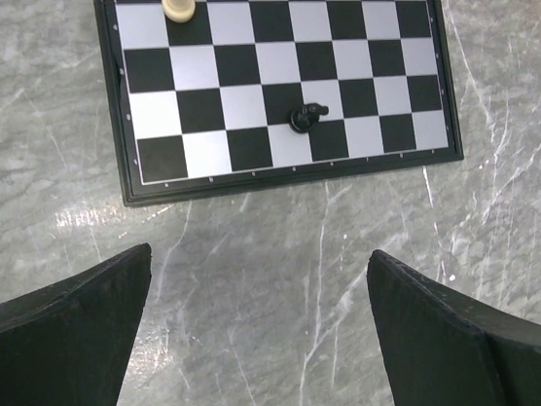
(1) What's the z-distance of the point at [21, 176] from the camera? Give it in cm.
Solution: Approximately 29.6 cm.
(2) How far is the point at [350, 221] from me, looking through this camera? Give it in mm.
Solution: The point at [350, 221] sits about 362 mm away.
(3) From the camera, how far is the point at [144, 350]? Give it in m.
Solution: Around 0.311 m.
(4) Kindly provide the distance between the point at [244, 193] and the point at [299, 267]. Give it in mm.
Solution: Straight line: 84 mm.
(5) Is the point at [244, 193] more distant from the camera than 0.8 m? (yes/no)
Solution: No.
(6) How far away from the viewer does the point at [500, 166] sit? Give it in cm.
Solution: Depth: 40.9 cm.
